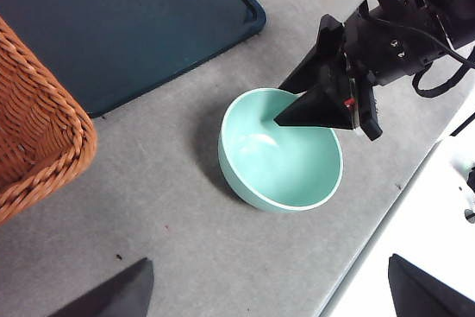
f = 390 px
fingertips to the bowl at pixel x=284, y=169	278 millimetres
